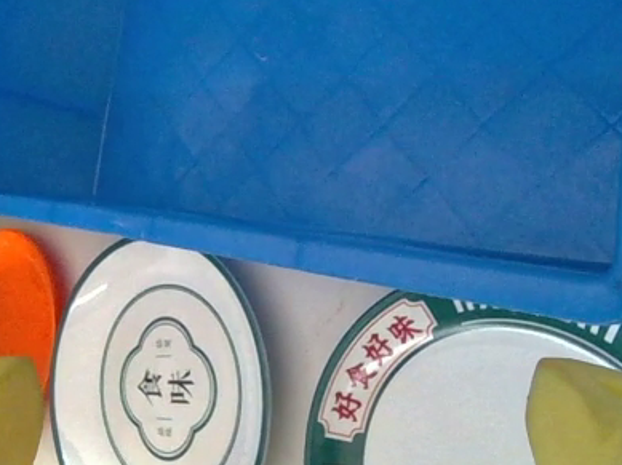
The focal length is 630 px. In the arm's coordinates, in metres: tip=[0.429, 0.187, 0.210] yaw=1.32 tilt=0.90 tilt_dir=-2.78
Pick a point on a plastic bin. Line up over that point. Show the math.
Plastic bin: pixel (296, 237)
Spot straight below the gripper: (567, 342)
Offset right in the image: about -0.066 m
Offset up in the image: about 0.037 m
Image right, in the arm's axes = (cos(yaw), sin(yaw)) = (cos(1.32), sin(1.32)) = (0.248, 0.969)
Image up, in the arm's axes = (-sin(yaw), cos(yaw)) = (-0.969, 0.248)
Move = offset right * image right + offset up * image up = -0.066 * (0.248, 0.969) + 0.037 * (-0.969, 0.248) = (-0.052, -0.055) m
Target = tip + move = (0.429, 0.187) + (-0.052, -0.055) = (0.377, 0.132) m
Distance to move = sqrt((-0.052)^2 + (-0.055)^2) = 0.076 m
Lined up to begin with (within 0.02 m)? 0.076 >= 0.02, so no
